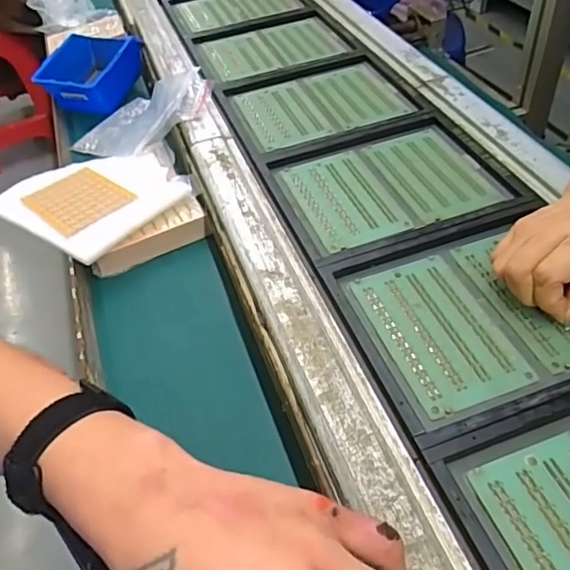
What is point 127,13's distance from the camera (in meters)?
0.90

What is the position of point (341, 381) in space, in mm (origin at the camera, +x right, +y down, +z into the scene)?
(40, 68, 393)

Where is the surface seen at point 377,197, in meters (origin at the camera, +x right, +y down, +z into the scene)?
(0.089, -0.084, 0.539)

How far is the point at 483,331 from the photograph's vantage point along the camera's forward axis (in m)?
0.43

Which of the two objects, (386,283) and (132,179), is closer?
(386,283)

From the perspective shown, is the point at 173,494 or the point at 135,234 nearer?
the point at 173,494

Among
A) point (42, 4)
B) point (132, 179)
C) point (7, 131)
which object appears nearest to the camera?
point (132, 179)

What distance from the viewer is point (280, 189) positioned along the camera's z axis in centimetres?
56.7

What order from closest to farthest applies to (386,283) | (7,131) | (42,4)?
1. (386,283)
2. (42,4)
3. (7,131)

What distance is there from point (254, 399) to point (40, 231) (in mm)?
284

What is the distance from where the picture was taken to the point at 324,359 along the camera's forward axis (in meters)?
0.41

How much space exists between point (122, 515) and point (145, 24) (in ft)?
2.65

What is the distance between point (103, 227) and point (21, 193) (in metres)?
0.16

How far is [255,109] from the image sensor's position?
0.69 meters

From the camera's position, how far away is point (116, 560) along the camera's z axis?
232 millimetres

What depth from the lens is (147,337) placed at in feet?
1.90

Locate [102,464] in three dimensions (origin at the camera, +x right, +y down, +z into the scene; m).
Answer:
(-0.084, 0.082, 0.256)

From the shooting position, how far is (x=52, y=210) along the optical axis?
60.7 cm

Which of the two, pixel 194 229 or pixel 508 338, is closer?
pixel 508 338

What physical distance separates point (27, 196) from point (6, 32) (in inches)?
52.31

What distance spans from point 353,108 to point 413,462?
455 millimetres

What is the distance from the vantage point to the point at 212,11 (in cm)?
92.4

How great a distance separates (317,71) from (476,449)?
1.769 ft
